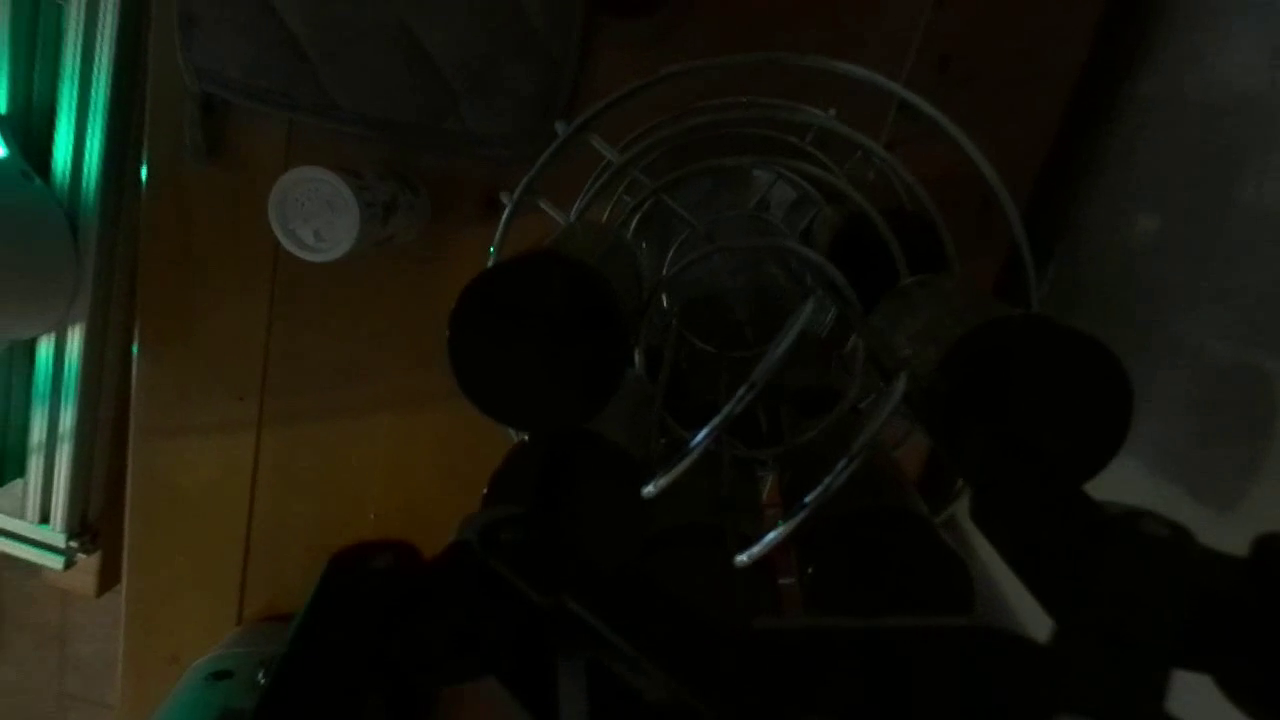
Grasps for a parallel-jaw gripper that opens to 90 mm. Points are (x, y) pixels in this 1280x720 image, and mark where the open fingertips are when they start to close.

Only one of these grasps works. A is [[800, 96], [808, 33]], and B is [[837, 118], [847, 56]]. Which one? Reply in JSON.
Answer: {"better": "A", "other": "off_balance"}

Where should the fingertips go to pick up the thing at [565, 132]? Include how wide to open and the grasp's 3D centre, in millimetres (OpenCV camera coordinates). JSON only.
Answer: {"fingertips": [[770, 88], [776, 33]], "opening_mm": 26, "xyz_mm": [64, -152, 366]}

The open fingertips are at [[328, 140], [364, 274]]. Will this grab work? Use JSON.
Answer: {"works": true}

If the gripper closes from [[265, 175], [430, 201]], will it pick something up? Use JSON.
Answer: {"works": true}

